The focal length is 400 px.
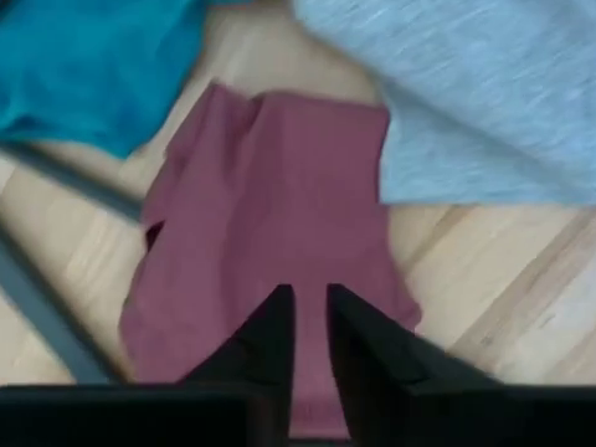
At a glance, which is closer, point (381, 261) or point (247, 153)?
point (247, 153)

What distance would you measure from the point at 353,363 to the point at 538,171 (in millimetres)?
143

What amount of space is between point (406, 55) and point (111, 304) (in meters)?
0.195

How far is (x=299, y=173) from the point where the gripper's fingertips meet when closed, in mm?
77

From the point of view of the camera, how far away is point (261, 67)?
0.600 ft

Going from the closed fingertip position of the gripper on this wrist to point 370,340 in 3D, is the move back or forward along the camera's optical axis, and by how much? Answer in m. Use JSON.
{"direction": "back", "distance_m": 0.037}

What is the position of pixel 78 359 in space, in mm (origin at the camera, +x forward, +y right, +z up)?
(221, -126, -78)

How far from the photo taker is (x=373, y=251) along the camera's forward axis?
19.0 centimetres

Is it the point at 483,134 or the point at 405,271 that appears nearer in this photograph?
the point at 483,134

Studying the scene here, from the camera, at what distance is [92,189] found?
0.197m

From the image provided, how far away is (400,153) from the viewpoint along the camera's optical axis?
0.180m

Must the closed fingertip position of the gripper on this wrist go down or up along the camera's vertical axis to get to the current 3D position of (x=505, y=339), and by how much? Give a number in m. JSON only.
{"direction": "down", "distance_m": 0.040}

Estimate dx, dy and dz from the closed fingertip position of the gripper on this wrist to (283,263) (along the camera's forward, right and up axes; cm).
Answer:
(6.6, -0.9, 0.3)

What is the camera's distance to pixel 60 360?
22.2 centimetres

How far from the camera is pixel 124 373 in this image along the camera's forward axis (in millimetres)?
232

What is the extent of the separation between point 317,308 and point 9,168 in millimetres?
175

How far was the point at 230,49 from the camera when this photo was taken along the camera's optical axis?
0.181 m

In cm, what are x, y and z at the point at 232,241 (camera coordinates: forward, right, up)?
(16.2, -2.7, -0.7)

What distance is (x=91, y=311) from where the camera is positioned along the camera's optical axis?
0.222m

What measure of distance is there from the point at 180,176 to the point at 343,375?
10.8cm

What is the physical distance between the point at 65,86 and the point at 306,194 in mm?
114

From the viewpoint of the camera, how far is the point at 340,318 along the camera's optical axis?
8.7 cm

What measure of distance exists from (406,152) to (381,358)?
0.130m

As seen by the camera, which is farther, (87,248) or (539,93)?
(87,248)

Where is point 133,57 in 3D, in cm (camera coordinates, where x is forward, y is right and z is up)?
(16.3, -6.9, 6.9)
